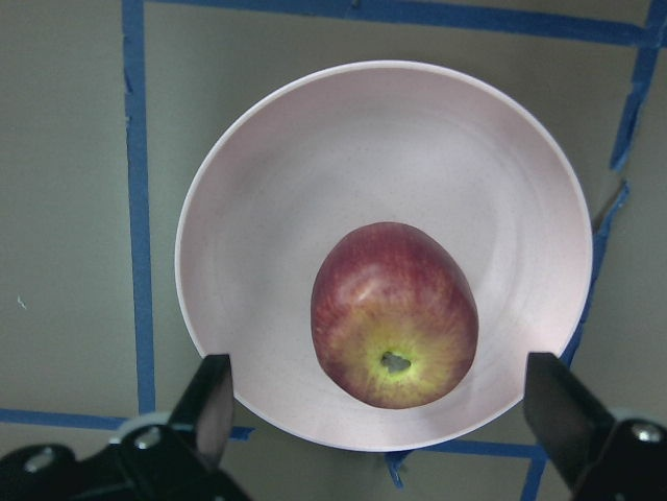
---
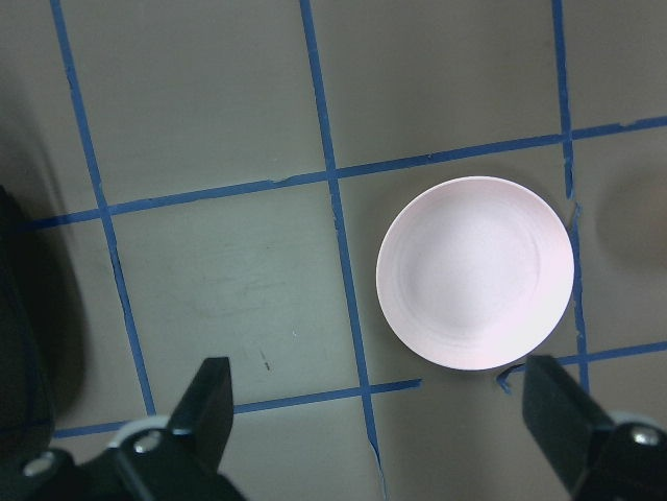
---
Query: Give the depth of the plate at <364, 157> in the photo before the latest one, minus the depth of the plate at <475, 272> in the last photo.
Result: -27.1 cm
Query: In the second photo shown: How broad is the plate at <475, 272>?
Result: 19.6 cm
